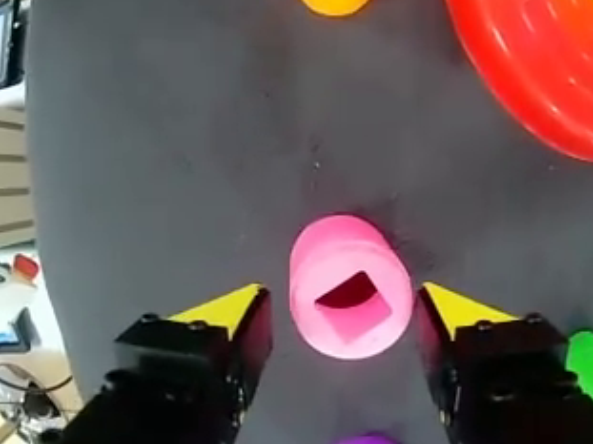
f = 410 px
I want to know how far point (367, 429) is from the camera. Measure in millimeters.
177

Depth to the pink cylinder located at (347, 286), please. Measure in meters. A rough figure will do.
0.11

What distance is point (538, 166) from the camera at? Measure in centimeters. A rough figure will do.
16

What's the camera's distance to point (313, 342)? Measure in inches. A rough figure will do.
5

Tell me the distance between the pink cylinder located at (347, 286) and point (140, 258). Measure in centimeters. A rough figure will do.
10

